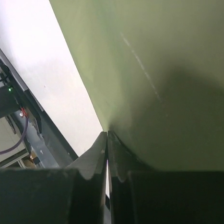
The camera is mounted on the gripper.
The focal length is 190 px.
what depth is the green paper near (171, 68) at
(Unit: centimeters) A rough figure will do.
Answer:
8 cm
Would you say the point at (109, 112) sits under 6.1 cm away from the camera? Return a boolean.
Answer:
false
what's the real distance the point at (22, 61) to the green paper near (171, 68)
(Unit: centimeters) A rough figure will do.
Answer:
27 cm
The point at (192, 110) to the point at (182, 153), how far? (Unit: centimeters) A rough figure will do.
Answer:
3 cm
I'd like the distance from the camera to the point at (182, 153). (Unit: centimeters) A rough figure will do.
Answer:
10 cm
